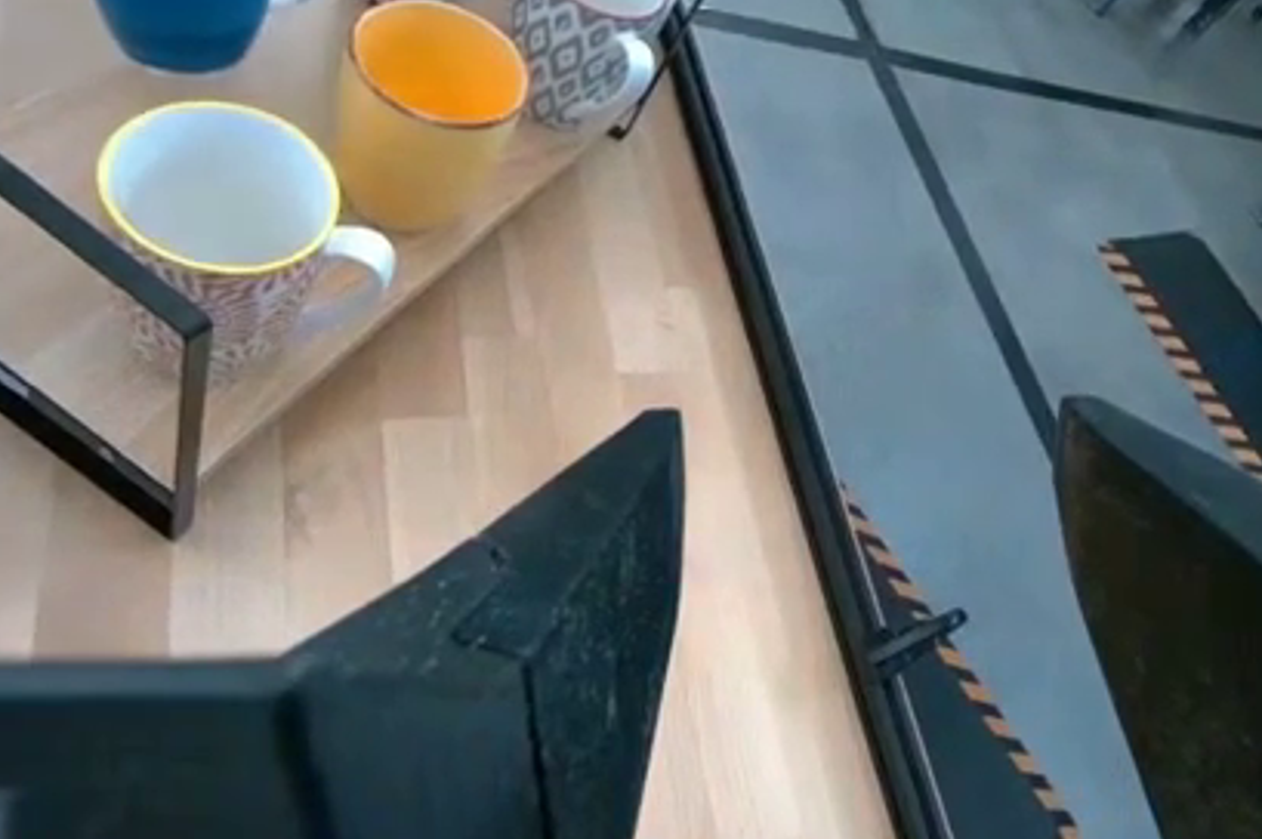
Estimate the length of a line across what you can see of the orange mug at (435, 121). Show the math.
Real span: about 7.7 cm
Edge pixels: (340, 93), (505, 142)
Span in pixels = sqrt((505 - 340)^2 + (142 - 93)^2) = 172 px
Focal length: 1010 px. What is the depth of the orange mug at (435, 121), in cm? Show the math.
Depth = focal length * real span / span in pixels = 1010 * 7.7 / 172 = 45.2 cm
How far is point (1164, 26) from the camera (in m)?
3.328
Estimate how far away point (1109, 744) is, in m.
1.594
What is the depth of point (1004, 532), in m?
1.751
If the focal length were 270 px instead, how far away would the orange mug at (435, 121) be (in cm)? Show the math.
Depth = focal length * real span / span in pixels = 270 * 7.7 / 172 = 12.1 cm
